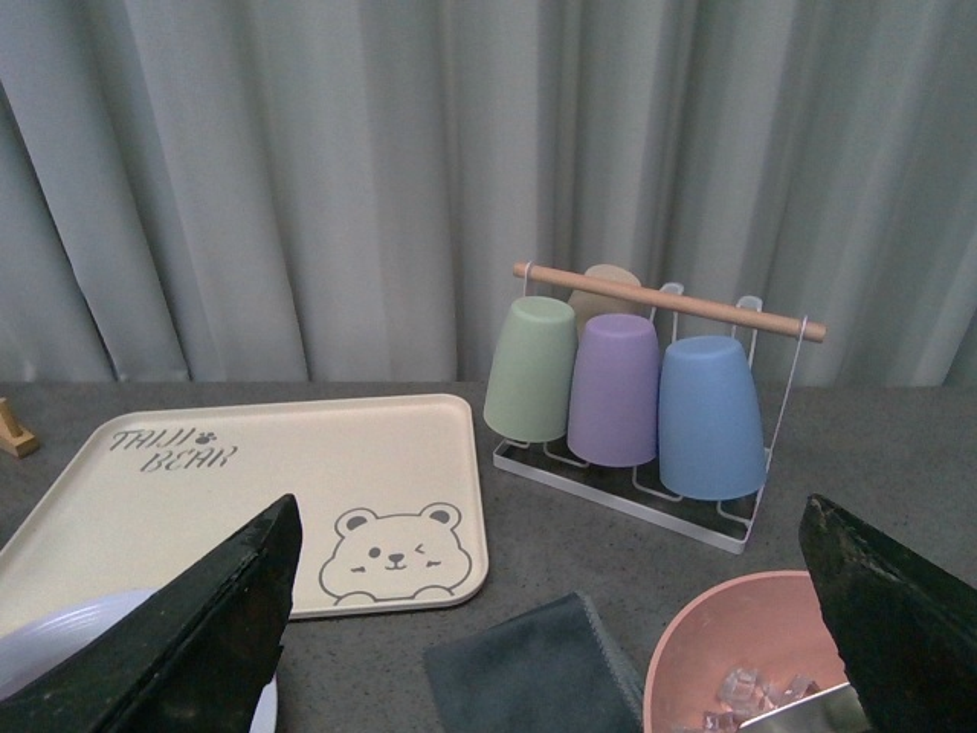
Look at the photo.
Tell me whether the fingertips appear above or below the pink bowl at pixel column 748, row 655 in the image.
above
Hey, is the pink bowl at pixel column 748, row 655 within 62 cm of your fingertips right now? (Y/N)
Y
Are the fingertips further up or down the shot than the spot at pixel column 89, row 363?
down
